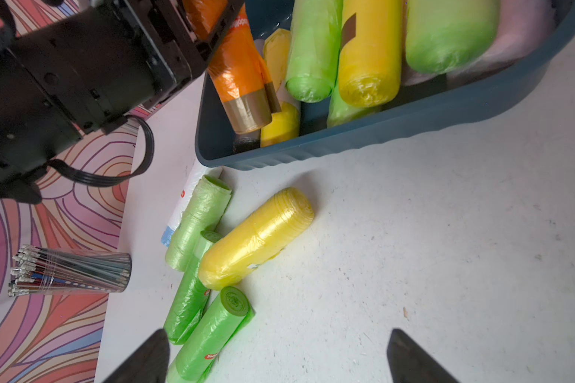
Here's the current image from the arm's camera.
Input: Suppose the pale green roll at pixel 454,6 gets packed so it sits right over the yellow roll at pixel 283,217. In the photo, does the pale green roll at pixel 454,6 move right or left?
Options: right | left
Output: left
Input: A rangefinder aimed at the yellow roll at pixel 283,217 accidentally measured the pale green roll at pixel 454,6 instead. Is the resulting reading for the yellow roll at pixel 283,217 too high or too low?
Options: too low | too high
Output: too low
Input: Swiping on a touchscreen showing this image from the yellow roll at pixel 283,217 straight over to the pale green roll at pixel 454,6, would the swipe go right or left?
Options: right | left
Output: right
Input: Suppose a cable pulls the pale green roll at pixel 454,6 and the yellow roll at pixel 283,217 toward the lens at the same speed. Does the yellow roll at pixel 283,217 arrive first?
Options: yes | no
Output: no
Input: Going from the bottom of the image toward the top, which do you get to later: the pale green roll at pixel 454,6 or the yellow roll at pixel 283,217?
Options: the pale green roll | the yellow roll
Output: the pale green roll
